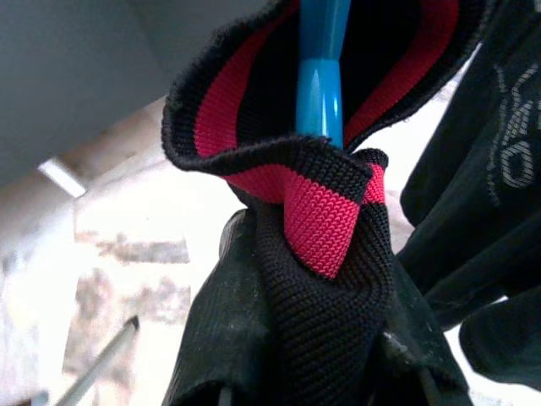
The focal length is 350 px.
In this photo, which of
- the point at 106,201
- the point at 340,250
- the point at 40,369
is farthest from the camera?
the point at 106,201

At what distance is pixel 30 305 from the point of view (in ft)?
2.774

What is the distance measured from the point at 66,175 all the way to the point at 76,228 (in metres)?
0.147

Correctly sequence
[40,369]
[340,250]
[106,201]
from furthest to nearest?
[106,201], [40,369], [340,250]

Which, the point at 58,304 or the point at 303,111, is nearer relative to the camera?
the point at 303,111

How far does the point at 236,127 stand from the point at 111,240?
92.7cm

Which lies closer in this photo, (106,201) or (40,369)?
(40,369)

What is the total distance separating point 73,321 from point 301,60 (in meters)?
0.929

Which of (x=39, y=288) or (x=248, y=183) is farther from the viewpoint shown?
(x=39, y=288)

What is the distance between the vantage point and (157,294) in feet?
2.621

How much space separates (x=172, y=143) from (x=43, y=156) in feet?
2.906

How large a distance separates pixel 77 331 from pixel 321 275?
914 mm

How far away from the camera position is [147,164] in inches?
39.44

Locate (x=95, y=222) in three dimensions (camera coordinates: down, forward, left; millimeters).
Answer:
(51, 930, 486)

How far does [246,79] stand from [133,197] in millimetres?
961

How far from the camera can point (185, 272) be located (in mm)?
814

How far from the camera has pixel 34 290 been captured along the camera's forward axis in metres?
0.864

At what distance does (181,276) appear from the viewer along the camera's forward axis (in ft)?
2.665

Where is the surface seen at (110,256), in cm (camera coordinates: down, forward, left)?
(13.4, 87.2, 41.6)

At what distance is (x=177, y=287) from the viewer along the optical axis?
0.800 m

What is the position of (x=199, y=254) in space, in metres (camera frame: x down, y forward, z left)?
(0.121, 0.831, 0.178)

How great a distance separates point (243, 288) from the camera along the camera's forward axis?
5.7 centimetres

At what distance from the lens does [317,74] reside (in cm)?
6.6
